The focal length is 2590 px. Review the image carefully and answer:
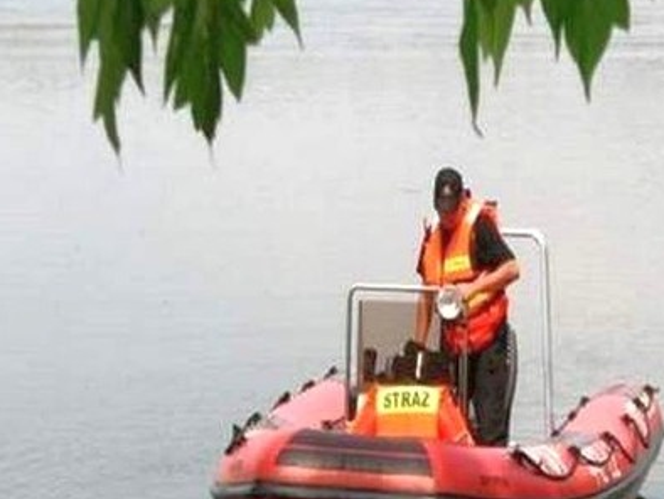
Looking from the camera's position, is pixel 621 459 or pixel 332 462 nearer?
pixel 332 462

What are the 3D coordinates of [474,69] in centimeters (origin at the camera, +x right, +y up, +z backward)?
(17, 21, -310)

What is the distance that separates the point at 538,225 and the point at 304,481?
16.3 meters

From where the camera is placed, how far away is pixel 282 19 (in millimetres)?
3293

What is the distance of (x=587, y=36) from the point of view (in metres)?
3.02

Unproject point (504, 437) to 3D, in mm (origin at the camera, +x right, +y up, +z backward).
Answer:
(760, -827, -11403)

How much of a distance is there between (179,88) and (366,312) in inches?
321

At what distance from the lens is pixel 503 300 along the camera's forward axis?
37.2 feet

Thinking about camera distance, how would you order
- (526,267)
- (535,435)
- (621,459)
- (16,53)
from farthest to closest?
(16,53) → (526,267) → (535,435) → (621,459)

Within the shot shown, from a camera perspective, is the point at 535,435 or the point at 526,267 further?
the point at 526,267

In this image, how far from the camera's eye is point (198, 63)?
3243 mm

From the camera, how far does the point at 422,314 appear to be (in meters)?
11.2

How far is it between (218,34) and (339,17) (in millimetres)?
67382

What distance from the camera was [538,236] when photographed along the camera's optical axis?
1231 cm

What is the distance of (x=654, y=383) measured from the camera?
18240 mm

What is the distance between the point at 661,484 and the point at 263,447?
522cm

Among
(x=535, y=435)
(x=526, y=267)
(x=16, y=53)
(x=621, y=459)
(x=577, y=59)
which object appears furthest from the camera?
(x=16, y=53)

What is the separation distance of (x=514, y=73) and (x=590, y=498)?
37239 mm

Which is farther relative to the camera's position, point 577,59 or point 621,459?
point 621,459

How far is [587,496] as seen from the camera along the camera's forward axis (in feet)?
35.6

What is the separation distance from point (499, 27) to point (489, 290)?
797 centimetres

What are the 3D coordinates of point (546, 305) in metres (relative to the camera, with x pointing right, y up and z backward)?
(1.07, -0.28, -12.94)

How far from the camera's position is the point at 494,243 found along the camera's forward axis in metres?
11.1
